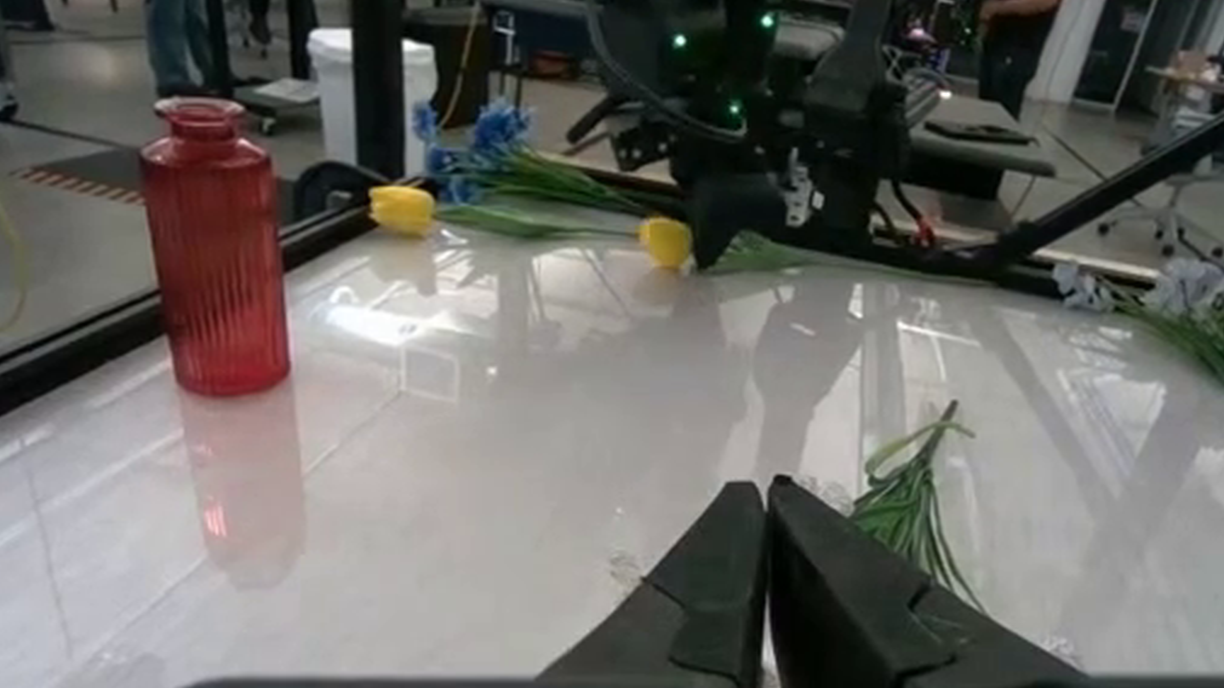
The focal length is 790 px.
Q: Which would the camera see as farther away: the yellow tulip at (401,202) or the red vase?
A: yellow tulip
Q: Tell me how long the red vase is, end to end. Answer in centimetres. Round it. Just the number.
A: 14
